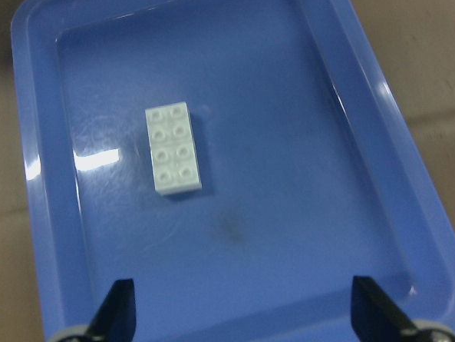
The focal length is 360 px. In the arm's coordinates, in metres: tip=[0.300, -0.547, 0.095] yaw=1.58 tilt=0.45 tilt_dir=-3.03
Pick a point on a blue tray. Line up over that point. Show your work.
Blue tray: at (318, 196)
Spot straight below the gripper: (240, 284)
Error right in the picture ≈ 0.060 m
Error up in the picture ≈ 0.060 m
Picture right, in the arm's axes = (cos(yaw), sin(yaw)) = (cos(1.58), sin(1.58)) = (-0.009, 1.000)
Picture up, in the arm's axes = (-sin(yaw), cos(yaw)) = (-1.000, -0.009)
Move = error right · picture right + error up · picture up = 0.060 · (-0.009, 1.000) + 0.060 · (-1.000, -0.009) = (-0.061, 0.059) m
New position = tip + move = (0.300, -0.547) + (-0.061, 0.059) = (0.239, -0.488) m
Distance to move = √((-0.061)² + 0.059²) = 0.085 m
Lined up before moving (within 0.02 m)? 0.085 ≥ 0.02, so no
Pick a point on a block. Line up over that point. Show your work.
Block: at (171, 141)
Spot straight below the gripper: (240, 284)
Error right in the picture ≈ -0.046 m
Error up in the picture ≈ 0.100 m
Picture right, in the arm's axes = (cos(yaw), sin(yaw)) = (cos(1.58), sin(1.58)) = (-0.009, 1.000)
Picture up, in the arm's axes = (-sin(yaw), cos(yaw)) = (-1.000, -0.009)
Move = error right · picture right + error up · picture up = -0.046 · (-0.009, 1.000) + 0.100 · (-1.000, -0.009) = (-0.100, -0.047) m
New position = tip + move = (0.300, -0.547) + (-0.100, -0.047) = (0.200, -0.594) m
Distance to move = √((-0.100)² + (-0.047)²) = 0.110 m
Lined up before moving (within 0.02 m)? 0.110 ≥ 0.02, so no
